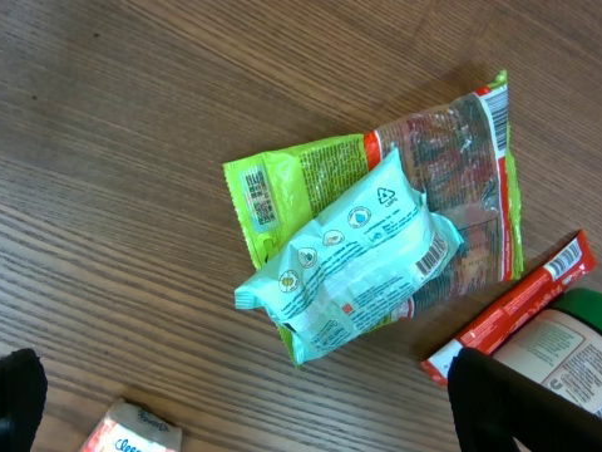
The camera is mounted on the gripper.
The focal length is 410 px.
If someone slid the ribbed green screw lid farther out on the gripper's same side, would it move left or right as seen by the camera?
Right.
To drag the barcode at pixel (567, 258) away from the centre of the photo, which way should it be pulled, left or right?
Right.
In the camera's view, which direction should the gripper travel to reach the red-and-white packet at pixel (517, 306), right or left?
Right.
